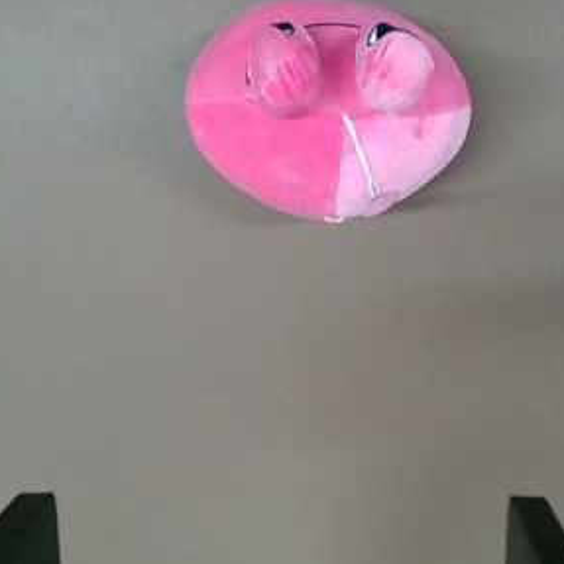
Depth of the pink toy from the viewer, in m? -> approx. 0.448 m
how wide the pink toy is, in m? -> approx. 0.179 m
